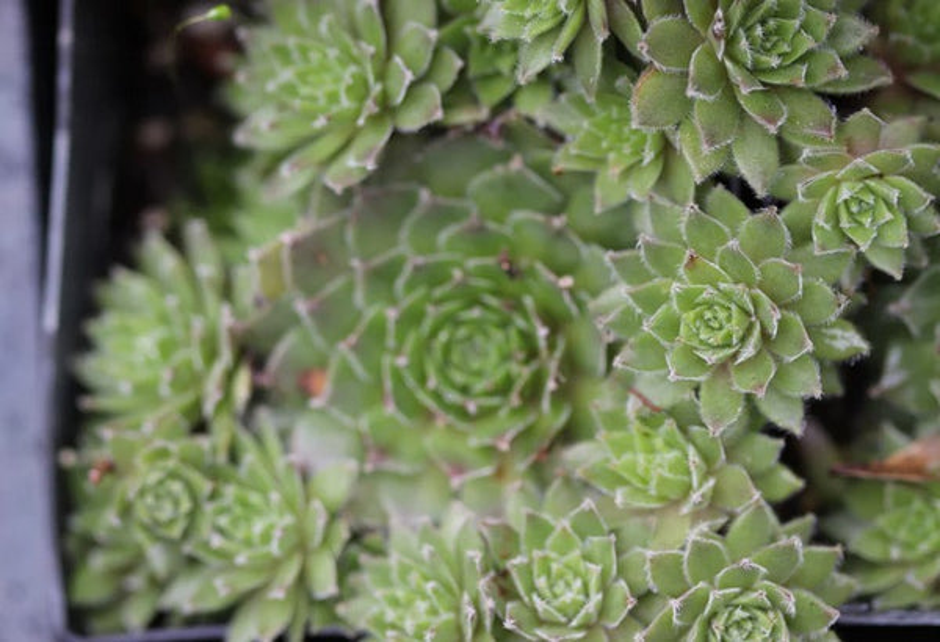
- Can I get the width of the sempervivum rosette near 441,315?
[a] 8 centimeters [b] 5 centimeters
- b
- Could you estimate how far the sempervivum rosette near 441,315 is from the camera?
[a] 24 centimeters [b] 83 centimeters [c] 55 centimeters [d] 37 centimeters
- a
